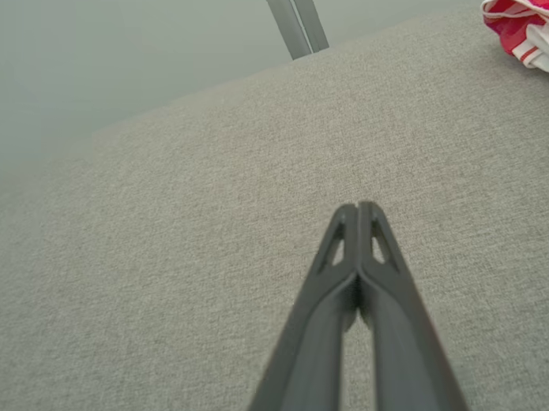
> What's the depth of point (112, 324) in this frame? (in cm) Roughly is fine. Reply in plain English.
The distance between the lens and point (112, 324) is 24 centimeters.
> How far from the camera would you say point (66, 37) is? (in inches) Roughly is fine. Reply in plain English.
The distance from the camera to point (66, 37) is 29 inches.
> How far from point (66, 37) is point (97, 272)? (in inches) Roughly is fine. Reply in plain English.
Point (97, 272) and point (66, 37) are 25 inches apart.
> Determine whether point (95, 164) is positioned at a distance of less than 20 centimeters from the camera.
No.
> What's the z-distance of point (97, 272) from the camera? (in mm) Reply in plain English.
Measured from the camera, point (97, 272) is 277 millimeters away.
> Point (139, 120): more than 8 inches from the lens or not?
Yes.
